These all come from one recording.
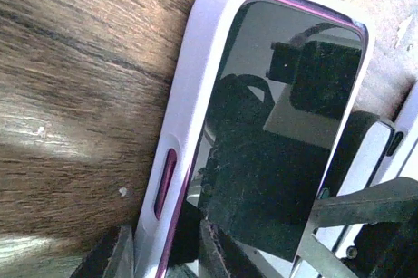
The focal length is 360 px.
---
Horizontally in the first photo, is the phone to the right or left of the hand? right
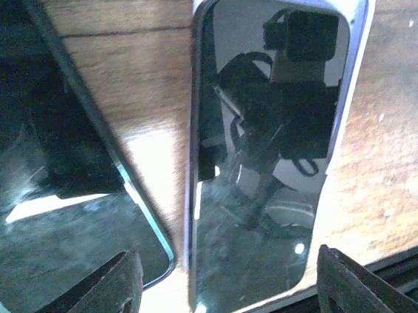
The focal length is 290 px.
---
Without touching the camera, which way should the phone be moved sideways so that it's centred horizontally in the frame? left
